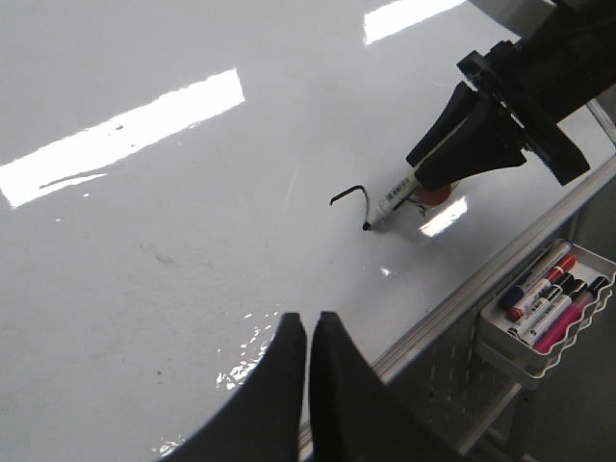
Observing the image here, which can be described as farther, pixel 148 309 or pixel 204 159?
pixel 204 159

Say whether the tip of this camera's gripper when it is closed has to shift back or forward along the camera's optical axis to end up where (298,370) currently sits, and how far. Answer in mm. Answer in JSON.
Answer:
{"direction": "back", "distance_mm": 30}

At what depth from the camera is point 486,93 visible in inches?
12.57

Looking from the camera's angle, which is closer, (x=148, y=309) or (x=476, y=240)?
(x=148, y=309)

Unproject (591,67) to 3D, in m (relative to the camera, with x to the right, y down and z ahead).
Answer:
(0.167, -0.085, 0.282)

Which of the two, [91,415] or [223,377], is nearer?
[91,415]

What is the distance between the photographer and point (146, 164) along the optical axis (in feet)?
1.065

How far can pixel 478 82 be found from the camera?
323 millimetres

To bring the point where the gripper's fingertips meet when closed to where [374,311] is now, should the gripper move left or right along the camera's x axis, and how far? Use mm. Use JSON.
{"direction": "right", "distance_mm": 51}

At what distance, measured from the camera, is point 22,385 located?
0.872ft

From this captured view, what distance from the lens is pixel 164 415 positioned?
0.946 ft

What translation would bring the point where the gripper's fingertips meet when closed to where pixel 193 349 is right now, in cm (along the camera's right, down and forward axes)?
(-7.3, 5.5, 18.9)

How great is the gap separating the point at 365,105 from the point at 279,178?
10.9cm

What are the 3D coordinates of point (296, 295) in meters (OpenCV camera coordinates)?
(-0.008, 0.060, 0.341)

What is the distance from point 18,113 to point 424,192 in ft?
0.916

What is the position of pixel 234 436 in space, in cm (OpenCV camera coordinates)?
(-1.0, 3.1, 6.5)

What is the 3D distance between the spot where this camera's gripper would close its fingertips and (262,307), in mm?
217

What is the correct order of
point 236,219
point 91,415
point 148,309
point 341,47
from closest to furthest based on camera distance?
point 91,415
point 148,309
point 236,219
point 341,47

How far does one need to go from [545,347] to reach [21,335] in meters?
0.509

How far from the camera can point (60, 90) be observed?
315 millimetres

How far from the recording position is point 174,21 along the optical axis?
1.180 feet

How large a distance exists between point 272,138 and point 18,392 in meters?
0.229

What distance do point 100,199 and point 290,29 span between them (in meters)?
0.209

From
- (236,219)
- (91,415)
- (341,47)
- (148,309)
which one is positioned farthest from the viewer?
(341,47)

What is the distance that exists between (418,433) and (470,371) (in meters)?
0.619

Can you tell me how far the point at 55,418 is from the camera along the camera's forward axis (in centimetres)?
26.8

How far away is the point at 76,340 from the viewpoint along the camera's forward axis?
0.282 m
